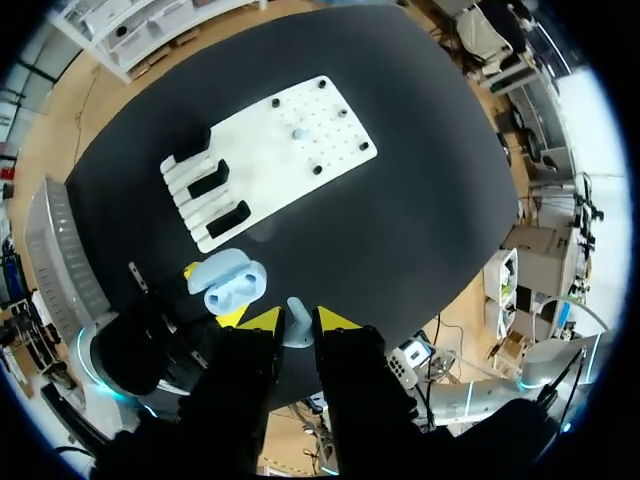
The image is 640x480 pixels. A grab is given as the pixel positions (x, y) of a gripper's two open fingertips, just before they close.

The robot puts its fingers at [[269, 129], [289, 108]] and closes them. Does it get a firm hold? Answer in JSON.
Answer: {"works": false, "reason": "misses"}

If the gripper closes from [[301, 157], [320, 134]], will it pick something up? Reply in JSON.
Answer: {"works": false, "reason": "slips"}

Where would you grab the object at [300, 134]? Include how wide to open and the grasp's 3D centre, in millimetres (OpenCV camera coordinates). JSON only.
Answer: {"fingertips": [[289, 151], [309, 124]], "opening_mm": 50, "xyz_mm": [-10, -131, 269]}

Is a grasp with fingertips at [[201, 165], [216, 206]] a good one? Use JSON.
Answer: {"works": true}

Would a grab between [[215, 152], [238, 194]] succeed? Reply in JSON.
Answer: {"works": true}

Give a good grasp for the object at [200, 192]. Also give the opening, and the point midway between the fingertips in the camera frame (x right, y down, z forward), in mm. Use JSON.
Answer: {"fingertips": [[206, 169], [219, 195]], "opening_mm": 43, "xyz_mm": [-127, -69, 260]}

